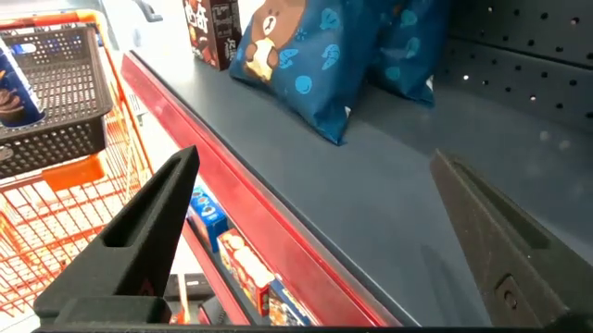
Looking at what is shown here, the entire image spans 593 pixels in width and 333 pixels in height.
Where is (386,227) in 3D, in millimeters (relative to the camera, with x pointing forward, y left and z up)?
(188, -56, -38)

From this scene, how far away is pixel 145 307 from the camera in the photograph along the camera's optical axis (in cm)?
6.0

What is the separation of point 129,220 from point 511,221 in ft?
0.36

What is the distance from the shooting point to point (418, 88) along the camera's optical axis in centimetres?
31.6

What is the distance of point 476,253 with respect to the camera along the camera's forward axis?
0.308 feet

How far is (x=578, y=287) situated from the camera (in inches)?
2.63

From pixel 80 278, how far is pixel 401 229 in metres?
0.17

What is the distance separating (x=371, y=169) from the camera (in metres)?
0.23

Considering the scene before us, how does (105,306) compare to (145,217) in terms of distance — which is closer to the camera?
(105,306)

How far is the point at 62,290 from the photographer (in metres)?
0.06

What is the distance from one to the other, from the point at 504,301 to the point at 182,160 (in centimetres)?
10.7

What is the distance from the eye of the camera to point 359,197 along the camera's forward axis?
20.7 centimetres

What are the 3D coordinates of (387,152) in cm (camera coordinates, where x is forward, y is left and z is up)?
(24.2, -7.3, 1.1)

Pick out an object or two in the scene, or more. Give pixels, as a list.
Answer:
- bare dark shelf board [389, 213]

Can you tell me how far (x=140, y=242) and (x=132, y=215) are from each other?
0.01 meters

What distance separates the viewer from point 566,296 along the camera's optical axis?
2.54 inches
